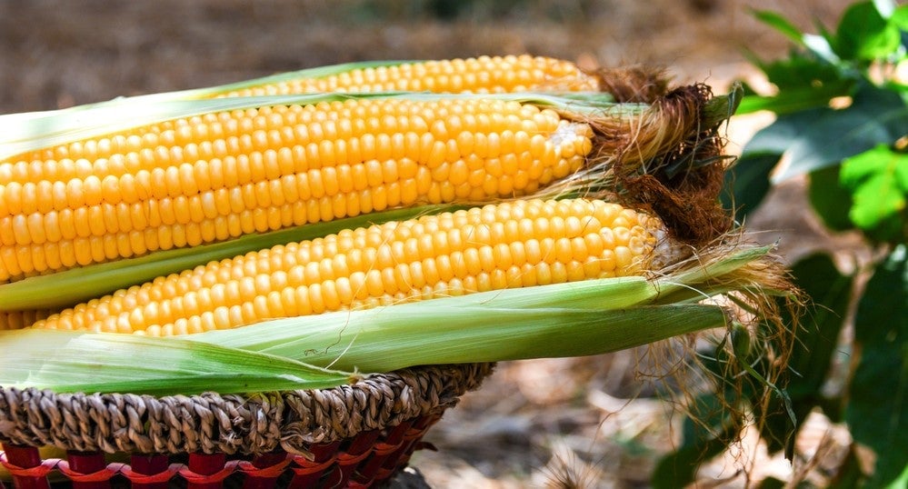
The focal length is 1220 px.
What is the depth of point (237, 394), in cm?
31.5
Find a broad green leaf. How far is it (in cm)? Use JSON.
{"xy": [811, 344], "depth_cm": 44.9}
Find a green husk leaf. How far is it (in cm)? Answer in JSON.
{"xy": [499, 324], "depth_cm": 33.4}
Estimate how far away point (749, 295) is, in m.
0.347
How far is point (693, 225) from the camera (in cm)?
34.8
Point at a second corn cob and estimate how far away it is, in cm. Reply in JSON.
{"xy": [388, 267], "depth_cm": 34.4}
